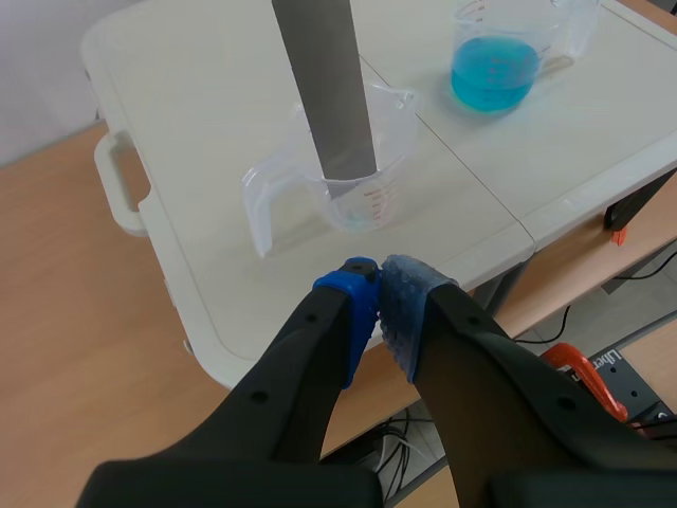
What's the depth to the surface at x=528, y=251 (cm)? It's about 33.1 cm away.
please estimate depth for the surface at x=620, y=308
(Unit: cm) Roughly 112.2 cm from the viewpoint.
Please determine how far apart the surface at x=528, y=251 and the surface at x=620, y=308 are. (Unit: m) It comes to 1.008 m.
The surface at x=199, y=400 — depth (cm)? About 50.5 cm from the camera.
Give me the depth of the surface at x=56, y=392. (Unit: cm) Close to 52.7 cm.
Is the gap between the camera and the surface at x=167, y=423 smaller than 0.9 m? yes
